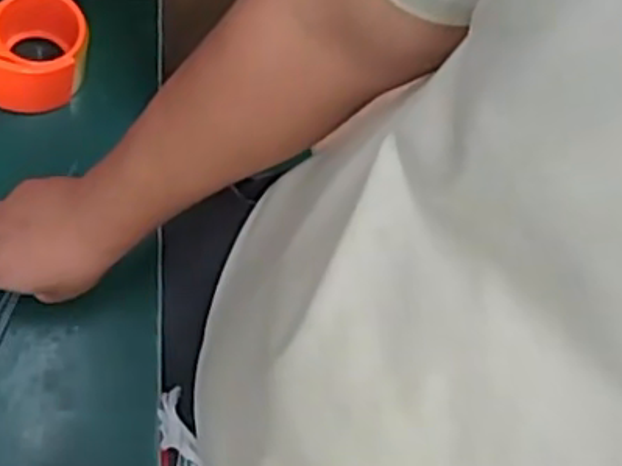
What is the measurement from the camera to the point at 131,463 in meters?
0.693

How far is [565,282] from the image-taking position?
29.6cm

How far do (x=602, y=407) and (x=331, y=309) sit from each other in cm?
10.3

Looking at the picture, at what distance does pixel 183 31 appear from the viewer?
89.5 centimetres

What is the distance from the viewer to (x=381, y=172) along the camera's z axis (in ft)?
1.208

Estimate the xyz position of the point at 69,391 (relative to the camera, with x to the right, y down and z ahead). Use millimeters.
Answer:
(-193, 128, 689)

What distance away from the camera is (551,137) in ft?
0.904

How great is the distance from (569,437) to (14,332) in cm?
50.5

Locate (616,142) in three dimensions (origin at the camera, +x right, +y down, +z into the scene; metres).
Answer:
(0.076, -0.025, 0.259)

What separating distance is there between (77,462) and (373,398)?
16.04 inches

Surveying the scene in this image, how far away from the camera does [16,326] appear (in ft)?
2.297

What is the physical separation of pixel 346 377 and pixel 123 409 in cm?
38.2

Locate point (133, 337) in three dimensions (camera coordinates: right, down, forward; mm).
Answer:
(-146, 86, 713)

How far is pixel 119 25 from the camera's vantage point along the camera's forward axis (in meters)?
0.796

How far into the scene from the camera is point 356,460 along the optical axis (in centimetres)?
35.8

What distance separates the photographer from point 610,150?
26.1 centimetres
